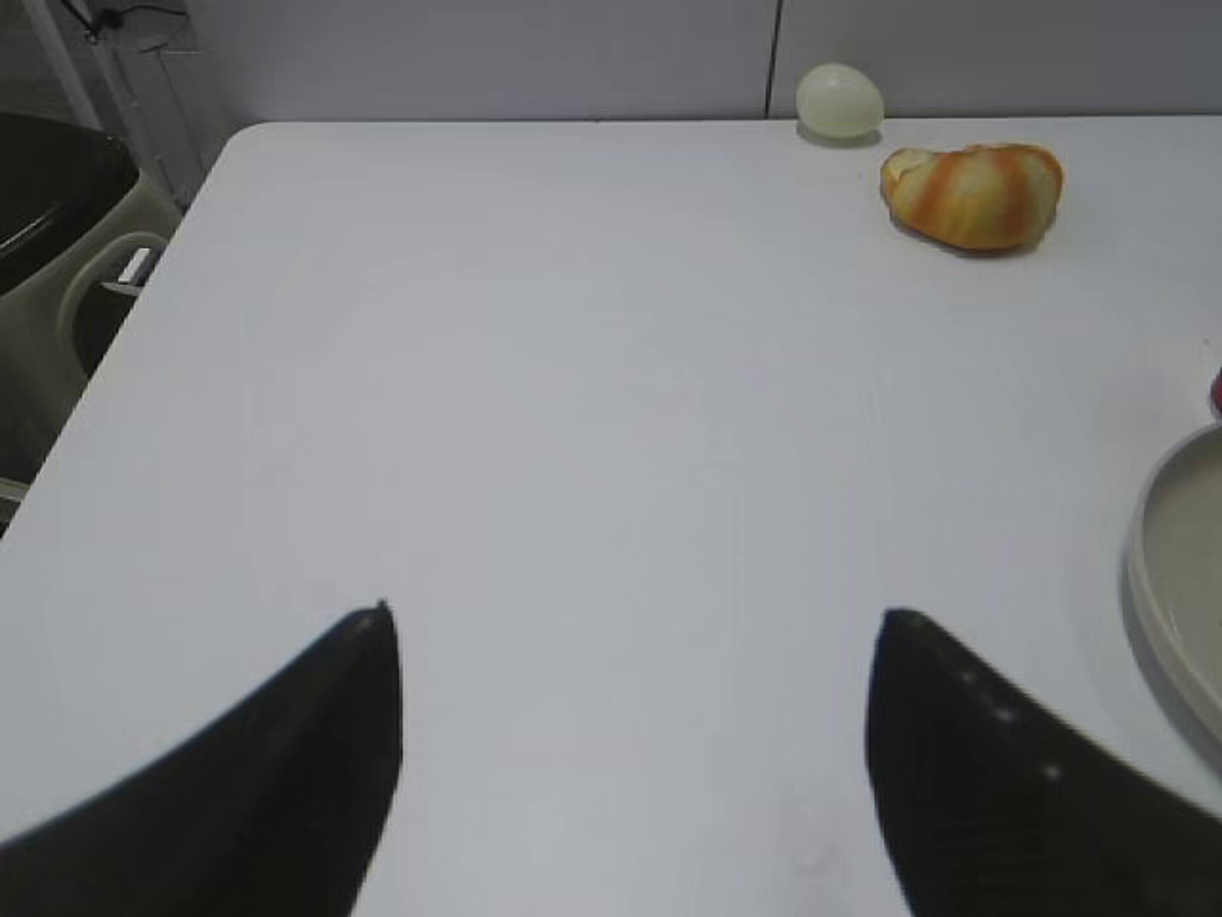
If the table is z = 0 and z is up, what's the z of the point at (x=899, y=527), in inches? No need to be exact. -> Its height is 0 in.
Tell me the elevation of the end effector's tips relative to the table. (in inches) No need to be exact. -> The drop is 9 in.
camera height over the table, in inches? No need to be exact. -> It's 13 in up.
